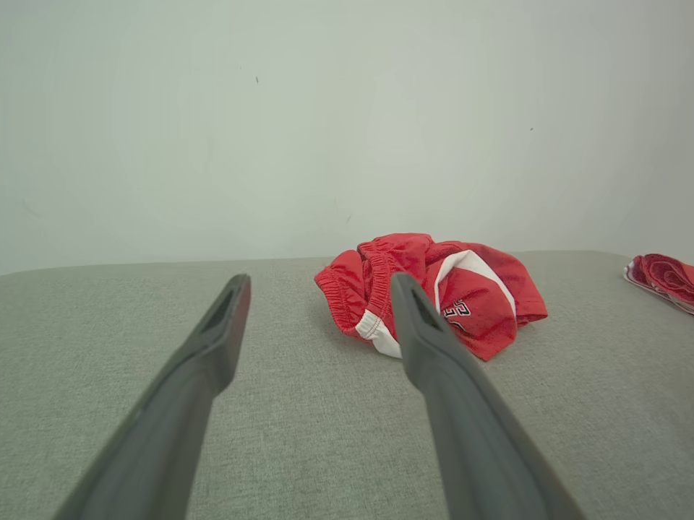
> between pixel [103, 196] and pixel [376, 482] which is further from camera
pixel [103, 196]
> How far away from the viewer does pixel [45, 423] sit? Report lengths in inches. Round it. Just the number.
8
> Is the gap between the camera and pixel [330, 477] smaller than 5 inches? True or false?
false
